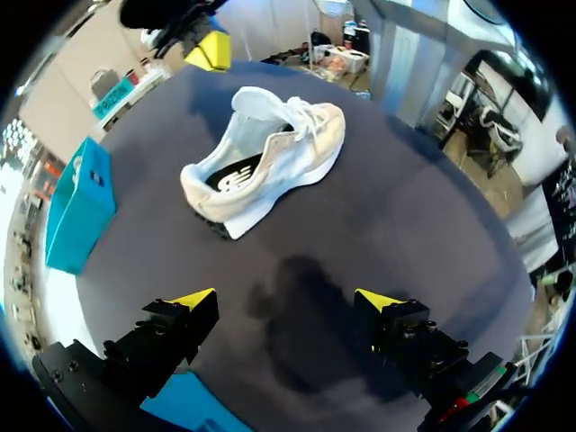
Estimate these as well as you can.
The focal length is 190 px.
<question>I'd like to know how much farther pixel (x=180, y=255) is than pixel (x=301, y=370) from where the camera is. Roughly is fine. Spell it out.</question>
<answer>Three inches</answer>
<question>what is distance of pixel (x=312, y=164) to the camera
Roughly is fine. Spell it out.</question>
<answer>Ten inches</answer>
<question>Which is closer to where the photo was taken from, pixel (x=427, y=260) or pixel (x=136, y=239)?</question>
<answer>Pixel (x=427, y=260)</answer>
